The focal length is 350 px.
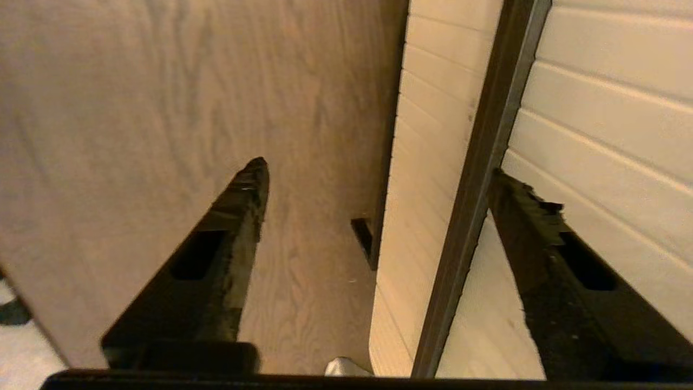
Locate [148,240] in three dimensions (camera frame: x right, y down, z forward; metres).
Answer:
(-0.258, 0.055, 0.446)

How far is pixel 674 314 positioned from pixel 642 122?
0.061 meters

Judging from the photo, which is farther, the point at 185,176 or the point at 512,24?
the point at 185,176

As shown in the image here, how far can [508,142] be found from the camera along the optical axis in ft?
0.559

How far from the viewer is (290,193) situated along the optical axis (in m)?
0.469

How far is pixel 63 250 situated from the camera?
42.0 centimetres

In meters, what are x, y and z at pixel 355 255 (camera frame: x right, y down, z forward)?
(0.011, 0.092, 0.564)

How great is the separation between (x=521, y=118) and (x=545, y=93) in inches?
0.66

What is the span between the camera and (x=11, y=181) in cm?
36.3

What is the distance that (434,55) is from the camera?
23.9cm

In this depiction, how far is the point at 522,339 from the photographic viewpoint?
17.6cm

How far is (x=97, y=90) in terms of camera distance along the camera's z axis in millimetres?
345

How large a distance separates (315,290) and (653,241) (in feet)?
1.683

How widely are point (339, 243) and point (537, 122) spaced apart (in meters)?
0.415

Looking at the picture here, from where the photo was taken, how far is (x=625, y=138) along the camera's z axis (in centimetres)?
11.7

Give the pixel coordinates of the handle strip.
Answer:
(487, 163)

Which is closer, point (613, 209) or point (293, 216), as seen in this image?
point (613, 209)
